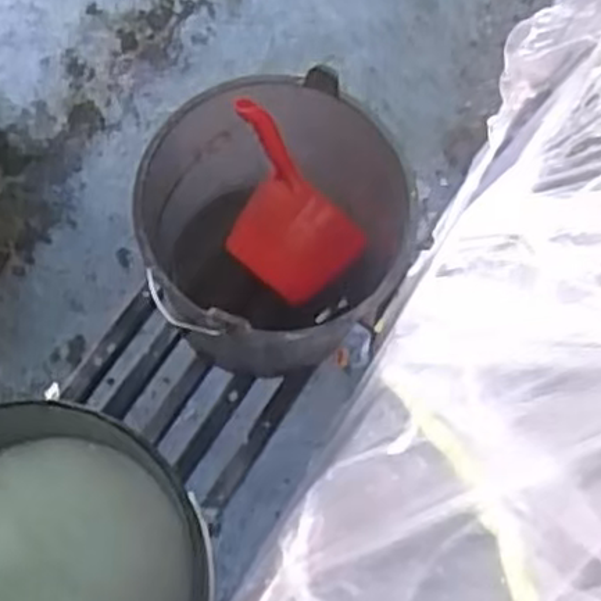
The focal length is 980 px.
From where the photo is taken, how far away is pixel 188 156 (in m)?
1.161

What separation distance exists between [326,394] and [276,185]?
80.7cm

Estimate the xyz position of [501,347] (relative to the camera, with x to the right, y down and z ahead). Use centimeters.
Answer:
(16.4, 3.7, 81.0)

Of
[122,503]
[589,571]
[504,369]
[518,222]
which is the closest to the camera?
[589,571]

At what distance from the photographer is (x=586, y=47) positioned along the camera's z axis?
3.762 feet

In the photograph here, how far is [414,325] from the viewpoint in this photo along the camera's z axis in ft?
3.044

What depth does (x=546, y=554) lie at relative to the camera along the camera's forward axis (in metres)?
0.621

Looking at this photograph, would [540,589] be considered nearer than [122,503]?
Yes

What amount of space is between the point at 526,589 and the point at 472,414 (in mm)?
186

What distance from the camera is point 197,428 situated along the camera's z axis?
1260mm

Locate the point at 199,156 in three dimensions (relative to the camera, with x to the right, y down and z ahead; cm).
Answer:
(-12.5, -17.8, 118.4)

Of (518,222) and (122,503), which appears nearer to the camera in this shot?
(518,222)

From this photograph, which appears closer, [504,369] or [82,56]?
[504,369]

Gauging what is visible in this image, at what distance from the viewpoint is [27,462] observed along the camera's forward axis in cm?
101.4

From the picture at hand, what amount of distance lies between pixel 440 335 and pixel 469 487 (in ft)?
0.642

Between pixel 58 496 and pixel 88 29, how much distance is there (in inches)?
55.76

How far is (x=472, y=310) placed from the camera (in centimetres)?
87.4

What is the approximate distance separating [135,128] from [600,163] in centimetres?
140.3

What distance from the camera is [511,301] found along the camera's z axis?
0.839m

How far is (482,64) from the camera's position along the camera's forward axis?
2263mm

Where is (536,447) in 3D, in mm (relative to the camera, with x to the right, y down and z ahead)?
(164, 101, 697)

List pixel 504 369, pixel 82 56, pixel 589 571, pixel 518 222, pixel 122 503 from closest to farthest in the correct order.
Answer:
pixel 589 571 → pixel 504 369 → pixel 518 222 → pixel 122 503 → pixel 82 56

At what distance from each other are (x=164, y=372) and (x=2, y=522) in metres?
0.321
